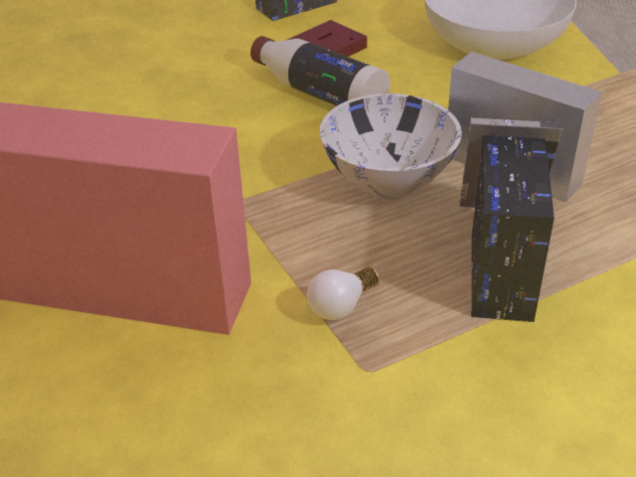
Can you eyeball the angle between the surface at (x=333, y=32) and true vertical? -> 88°
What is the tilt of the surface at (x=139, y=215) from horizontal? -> 90°
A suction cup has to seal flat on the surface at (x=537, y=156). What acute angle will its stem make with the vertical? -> 0°
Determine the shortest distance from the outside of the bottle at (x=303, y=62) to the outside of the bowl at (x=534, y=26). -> 10.3 cm
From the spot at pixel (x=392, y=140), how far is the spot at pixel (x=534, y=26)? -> 31.4 cm
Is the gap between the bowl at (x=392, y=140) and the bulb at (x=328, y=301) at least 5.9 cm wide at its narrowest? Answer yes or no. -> Yes
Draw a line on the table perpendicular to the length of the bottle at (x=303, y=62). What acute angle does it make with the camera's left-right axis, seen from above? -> 49°
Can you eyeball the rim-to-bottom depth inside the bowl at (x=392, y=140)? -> 5.5 cm
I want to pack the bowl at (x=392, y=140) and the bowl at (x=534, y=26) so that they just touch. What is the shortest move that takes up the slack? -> 15.9 cm
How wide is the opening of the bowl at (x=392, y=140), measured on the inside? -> 11.8 cm
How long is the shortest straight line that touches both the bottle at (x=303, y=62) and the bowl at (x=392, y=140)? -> 4.9 cm
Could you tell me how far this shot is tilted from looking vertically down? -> 50°
